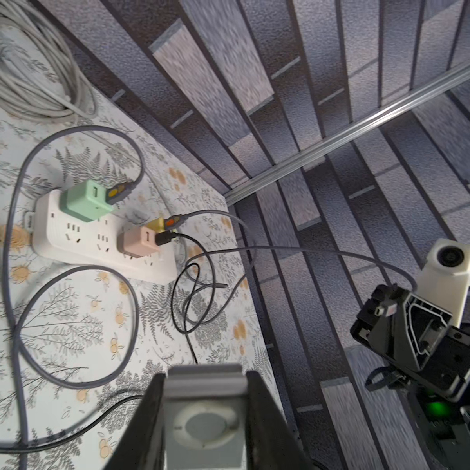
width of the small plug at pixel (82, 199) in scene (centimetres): 5.1
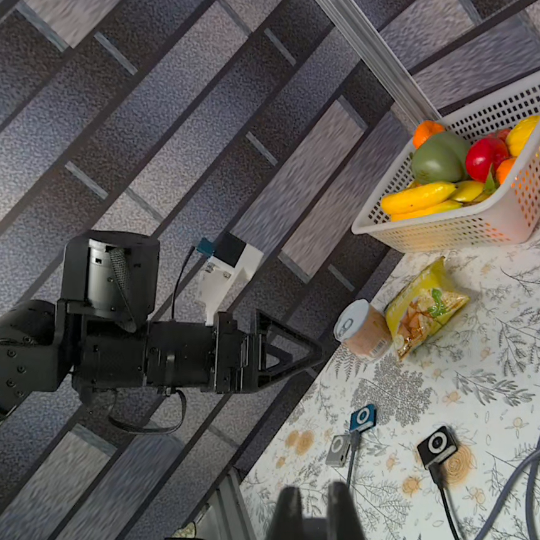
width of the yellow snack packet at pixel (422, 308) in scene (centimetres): 7.9
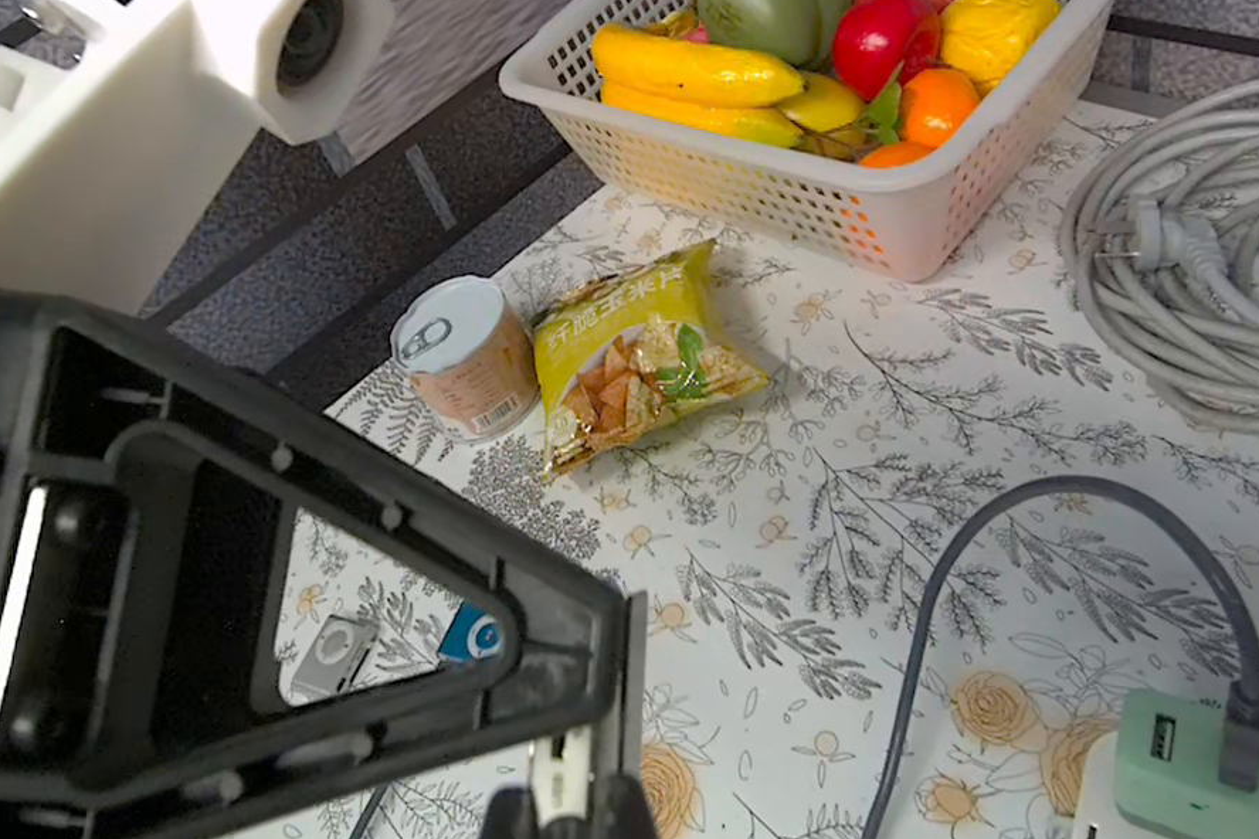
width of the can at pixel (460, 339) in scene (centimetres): 7.4
